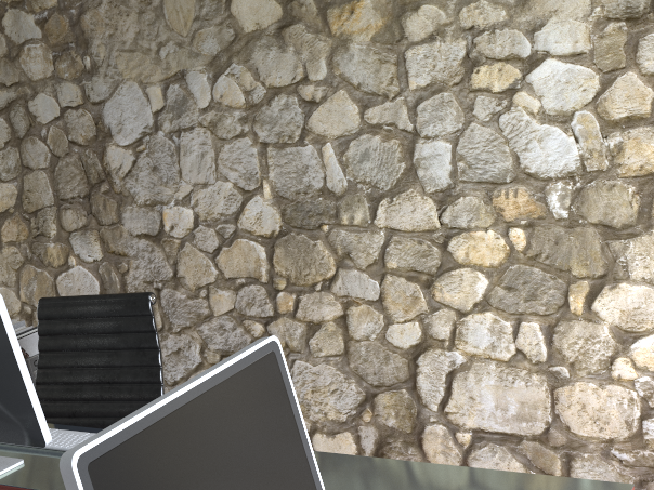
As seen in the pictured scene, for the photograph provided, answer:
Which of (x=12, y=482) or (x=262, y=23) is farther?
(x=262, y=23)

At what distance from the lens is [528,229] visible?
277cm

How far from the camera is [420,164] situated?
287 centimetres

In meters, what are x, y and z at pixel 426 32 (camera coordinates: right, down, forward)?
(0.29, -0.62, 2.77)

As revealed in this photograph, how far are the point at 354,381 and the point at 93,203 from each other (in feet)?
3.91

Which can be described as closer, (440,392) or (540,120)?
(540,120)

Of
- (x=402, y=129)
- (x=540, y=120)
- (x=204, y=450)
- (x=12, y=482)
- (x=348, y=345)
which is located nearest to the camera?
(x=204, y=450)

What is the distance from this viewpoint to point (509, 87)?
8.84 ft

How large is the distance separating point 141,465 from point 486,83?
1790 millimetres

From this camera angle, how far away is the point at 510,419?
2.94 m

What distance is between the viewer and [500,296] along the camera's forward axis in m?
2.85

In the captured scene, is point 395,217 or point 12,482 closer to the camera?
point 12,482

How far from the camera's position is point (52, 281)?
3737 millimetres

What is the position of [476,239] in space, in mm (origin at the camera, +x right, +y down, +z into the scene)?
(439, -17, 2837)

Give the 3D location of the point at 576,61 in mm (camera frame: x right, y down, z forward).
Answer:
(669, -495, 2589)

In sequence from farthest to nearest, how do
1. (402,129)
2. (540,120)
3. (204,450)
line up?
(402,129) → (540,120) → (204,450)

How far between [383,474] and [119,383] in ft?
3.66

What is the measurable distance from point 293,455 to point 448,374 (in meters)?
1.53

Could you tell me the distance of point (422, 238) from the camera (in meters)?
2.93

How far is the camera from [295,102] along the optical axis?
303cm

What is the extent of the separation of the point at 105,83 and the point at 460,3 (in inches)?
53.3

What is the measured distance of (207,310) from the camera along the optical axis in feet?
11.2

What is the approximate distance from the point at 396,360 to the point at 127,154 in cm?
122
